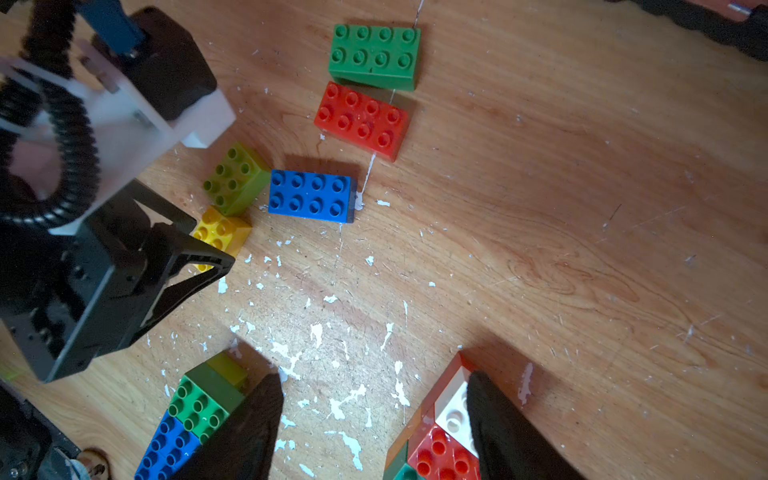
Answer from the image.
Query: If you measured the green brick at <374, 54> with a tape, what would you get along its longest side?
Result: 2.5 in
